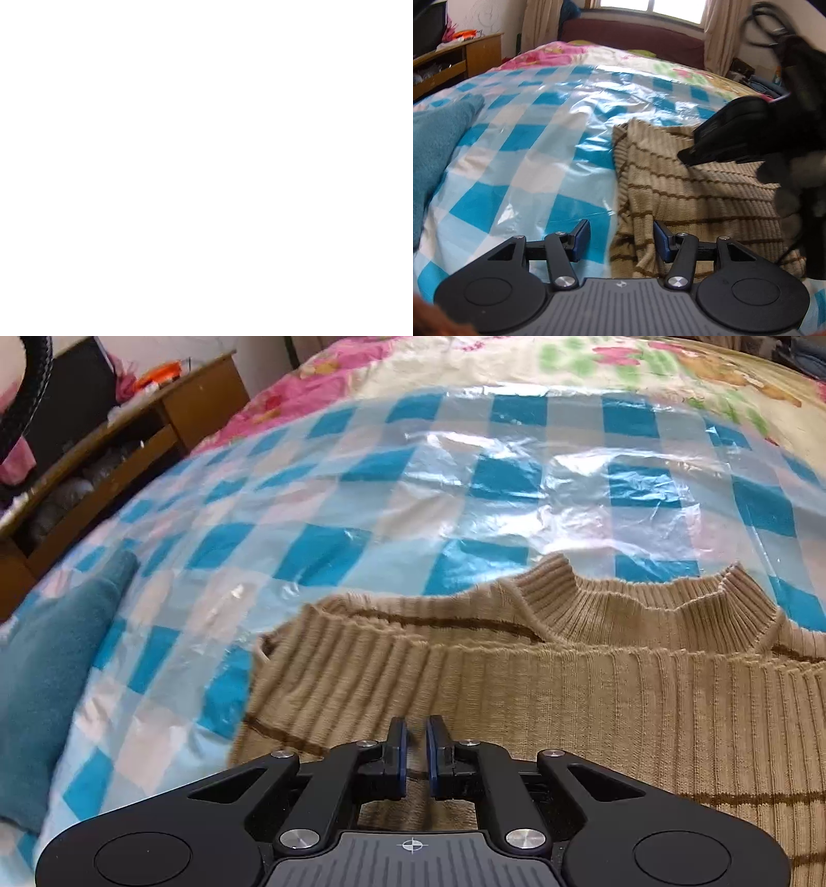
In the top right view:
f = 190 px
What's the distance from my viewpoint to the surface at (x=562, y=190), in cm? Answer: 19.0 centimeters
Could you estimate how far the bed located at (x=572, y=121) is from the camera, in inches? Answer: 10.8 inches
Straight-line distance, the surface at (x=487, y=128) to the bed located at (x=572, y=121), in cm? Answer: 14.7 centimeters
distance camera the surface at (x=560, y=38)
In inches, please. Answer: 68.8 inches
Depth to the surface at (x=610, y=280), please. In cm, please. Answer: 6.1 centimeters
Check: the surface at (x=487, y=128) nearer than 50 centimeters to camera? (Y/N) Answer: Y
